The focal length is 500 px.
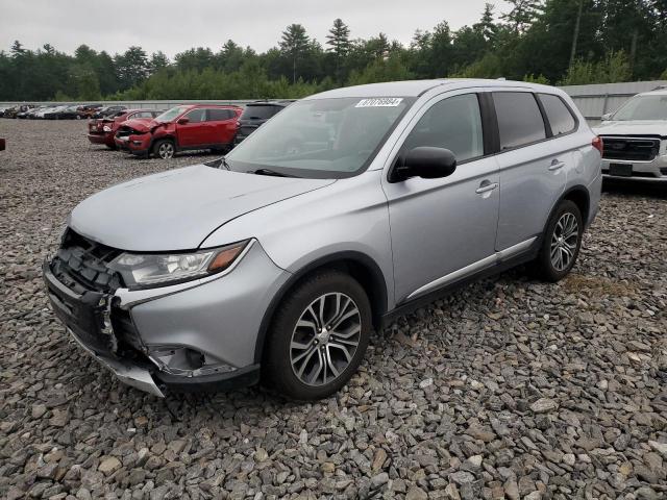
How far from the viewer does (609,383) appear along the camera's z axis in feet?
10.2

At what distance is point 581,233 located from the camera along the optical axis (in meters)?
4.73

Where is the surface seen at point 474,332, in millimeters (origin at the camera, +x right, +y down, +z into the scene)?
(1054, 618, 3760)

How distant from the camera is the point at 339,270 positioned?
113 inches

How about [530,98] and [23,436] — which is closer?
[23,436]

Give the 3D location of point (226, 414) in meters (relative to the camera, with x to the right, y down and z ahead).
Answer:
(-0.61, 0.93, 2.86)

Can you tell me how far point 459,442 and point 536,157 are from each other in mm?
2418

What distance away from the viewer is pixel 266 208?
8.52 ft

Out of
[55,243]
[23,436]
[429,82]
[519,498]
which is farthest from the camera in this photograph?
[55,243]

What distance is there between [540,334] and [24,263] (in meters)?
5.11

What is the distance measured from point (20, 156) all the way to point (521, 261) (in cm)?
1617

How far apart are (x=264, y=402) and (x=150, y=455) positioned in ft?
2.19

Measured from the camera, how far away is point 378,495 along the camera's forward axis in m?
2.30

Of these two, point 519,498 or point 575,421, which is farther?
point 575,421

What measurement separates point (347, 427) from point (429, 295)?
109 cm

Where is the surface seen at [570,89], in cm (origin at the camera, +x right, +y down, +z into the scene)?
(944, -641, 2006)

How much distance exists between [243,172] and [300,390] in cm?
149

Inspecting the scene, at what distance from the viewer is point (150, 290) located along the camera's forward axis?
92.4 inches

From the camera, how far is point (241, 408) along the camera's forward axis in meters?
2.89

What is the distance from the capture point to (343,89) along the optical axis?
162 inches

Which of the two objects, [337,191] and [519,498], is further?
[337,191]

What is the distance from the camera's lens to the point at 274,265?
248cm

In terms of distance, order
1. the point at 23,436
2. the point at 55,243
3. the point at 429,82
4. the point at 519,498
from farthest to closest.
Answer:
the point at 55,243 > the point at 429,82 > the point at 23,436 > the point at 519,498
